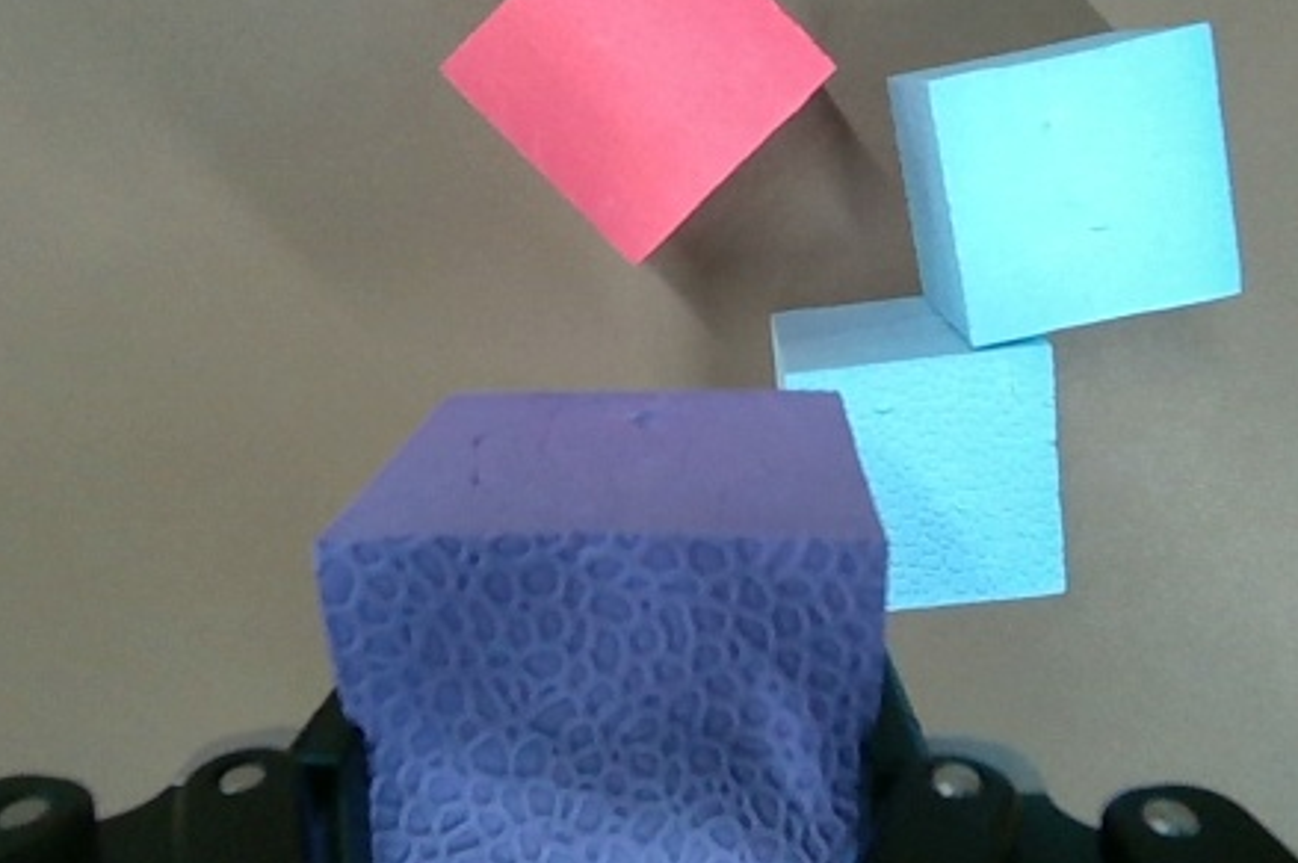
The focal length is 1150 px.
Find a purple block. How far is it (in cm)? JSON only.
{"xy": [604, 607], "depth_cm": 12.4}
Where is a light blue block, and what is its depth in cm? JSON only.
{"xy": [1062, 166], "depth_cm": 24.6}
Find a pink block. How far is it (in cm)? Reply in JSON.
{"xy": [637, 69], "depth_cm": 24.4}
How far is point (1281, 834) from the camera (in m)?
0.339
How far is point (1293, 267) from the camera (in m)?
0.309
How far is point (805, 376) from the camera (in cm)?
25.5
